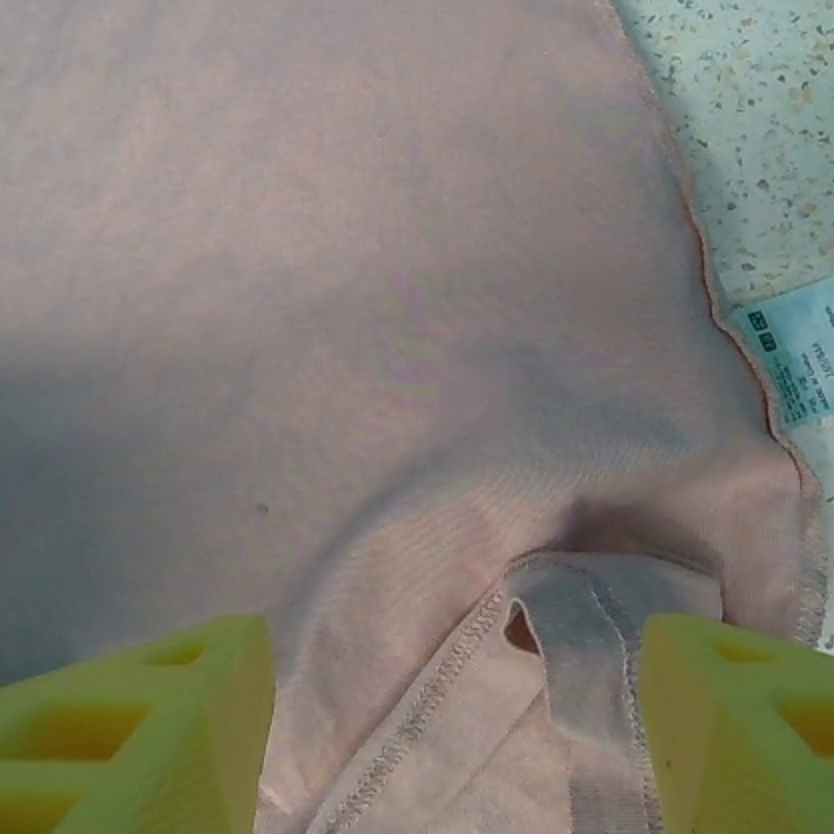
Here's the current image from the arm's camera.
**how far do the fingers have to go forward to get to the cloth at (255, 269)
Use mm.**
About 177 mm

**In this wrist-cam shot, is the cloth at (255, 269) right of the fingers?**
No

